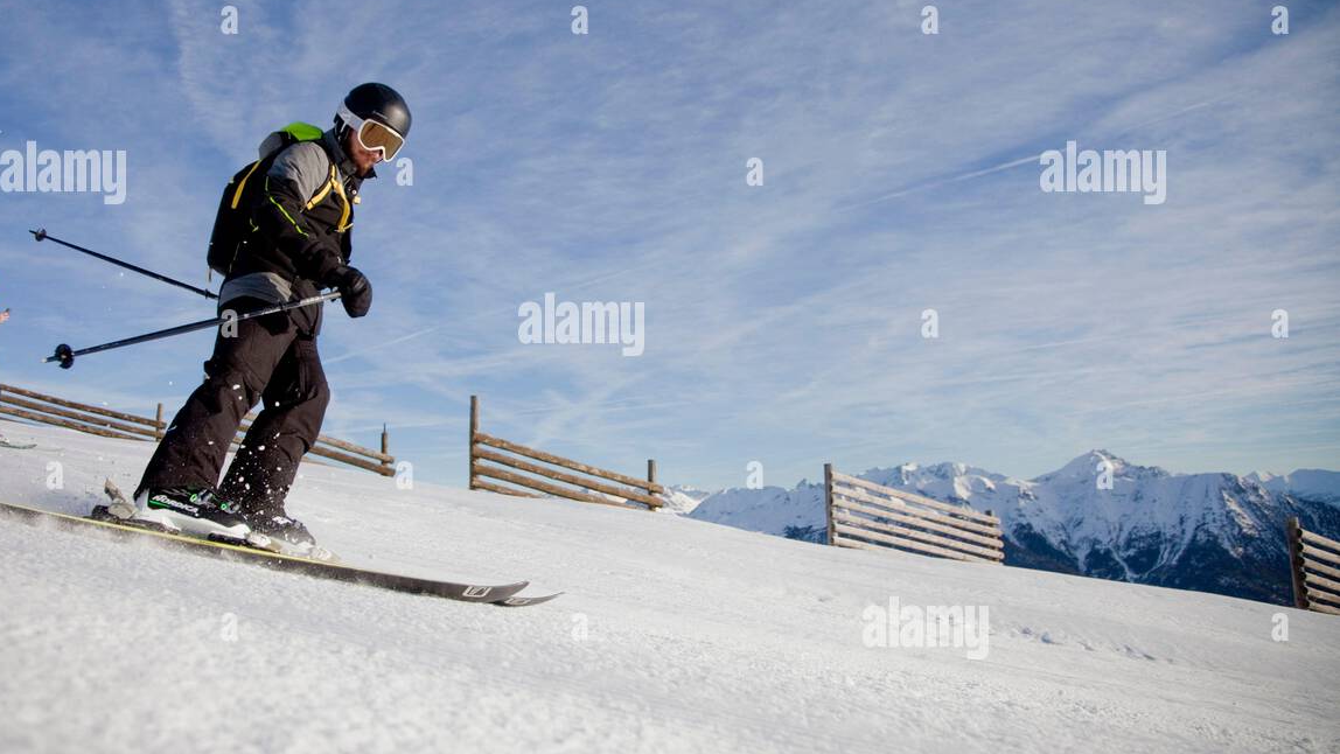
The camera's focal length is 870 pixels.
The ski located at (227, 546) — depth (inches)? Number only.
109.7

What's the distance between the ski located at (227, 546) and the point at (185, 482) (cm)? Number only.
26.1

